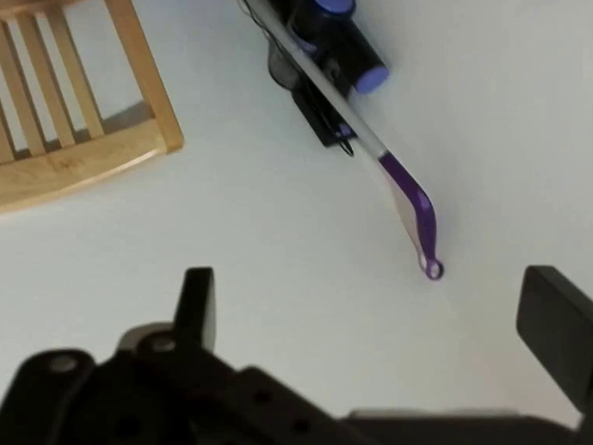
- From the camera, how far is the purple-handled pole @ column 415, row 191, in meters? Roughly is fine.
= 0.93
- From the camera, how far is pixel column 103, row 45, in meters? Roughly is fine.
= 0.97
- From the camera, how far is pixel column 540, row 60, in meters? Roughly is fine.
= 0.76
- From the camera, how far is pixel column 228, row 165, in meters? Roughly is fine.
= 0.98
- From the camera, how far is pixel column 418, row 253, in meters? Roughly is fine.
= 1.03
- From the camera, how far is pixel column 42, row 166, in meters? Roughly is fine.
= 0.81
